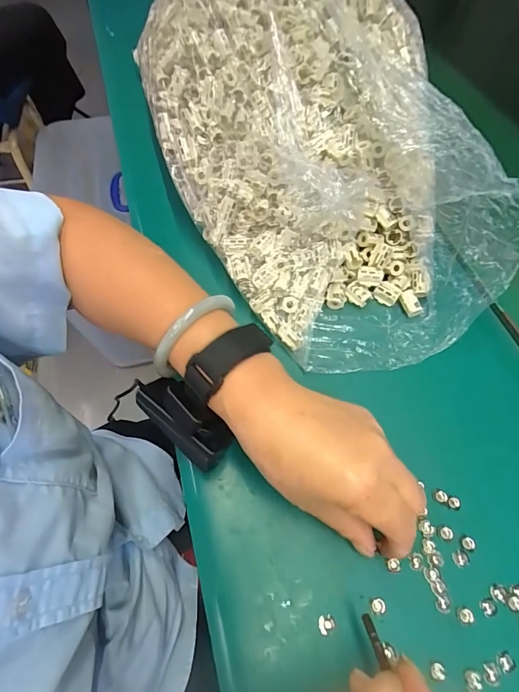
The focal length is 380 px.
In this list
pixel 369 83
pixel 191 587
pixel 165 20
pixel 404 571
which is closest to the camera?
pixel 404 571

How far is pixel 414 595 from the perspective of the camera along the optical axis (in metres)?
0.24

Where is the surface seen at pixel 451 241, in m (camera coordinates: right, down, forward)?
(0.155, -0.085, 0.310)

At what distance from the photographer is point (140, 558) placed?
0.36 metres

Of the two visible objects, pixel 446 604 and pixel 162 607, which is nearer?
pixel 446 604

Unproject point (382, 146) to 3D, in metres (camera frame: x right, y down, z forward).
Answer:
(0.109, -0.177, 0.340)

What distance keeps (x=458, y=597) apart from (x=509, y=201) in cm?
27.3

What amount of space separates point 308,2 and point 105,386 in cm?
110.0

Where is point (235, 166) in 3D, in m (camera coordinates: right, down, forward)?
(-0.021, -0.155, 0.331)

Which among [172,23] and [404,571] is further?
[172,23]

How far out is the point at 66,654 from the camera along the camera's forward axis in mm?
212

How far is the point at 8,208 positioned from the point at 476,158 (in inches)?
12.08

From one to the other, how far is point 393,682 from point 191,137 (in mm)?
384

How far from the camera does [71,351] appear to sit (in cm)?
114.7

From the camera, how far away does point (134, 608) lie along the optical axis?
335mm

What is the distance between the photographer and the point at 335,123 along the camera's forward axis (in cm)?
32.1

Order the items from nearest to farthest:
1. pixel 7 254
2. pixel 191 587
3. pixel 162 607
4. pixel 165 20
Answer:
pixel 7 254 → pixel 165 20 → pixel 162 607 → pixel 191 587

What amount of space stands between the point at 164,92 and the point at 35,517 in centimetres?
34.2

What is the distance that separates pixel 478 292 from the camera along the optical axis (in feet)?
1.01

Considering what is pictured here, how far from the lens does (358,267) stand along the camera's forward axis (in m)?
0.35

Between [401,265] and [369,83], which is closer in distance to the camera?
[369,83]

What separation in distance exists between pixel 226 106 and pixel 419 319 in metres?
0.25

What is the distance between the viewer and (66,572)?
0.22m
